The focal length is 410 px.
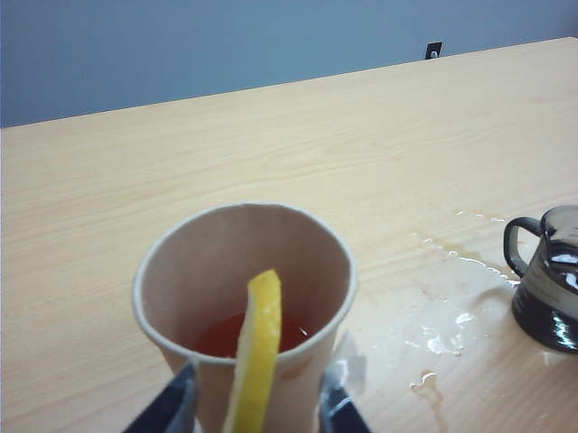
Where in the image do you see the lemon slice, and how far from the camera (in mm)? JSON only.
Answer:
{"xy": [255, 353], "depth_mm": 87}

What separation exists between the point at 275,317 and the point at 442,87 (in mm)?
537

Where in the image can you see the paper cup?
(245, 299)

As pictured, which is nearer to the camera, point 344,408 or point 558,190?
point 344,408

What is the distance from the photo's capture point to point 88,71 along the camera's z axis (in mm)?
1189

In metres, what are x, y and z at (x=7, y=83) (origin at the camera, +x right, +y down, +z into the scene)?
(-0.772, -0.359, 1.094)

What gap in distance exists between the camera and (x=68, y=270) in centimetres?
26.8

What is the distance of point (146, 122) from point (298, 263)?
0.344 m

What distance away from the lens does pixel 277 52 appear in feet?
5.381

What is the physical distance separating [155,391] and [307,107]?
36.9cm

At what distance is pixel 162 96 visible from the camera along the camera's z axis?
1340 mm

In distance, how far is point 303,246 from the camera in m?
0.169

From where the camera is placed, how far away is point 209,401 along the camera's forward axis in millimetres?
131

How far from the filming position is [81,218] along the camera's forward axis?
0.311 metres

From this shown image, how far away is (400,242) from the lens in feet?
0.969

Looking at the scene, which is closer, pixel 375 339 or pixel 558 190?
pixel 375 339

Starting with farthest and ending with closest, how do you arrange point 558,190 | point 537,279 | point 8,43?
point 8,43, point 558,190, point 537,279

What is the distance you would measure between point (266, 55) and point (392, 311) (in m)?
1.549

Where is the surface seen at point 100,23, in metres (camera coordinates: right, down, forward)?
(-0.537, -0.531, 1.128)
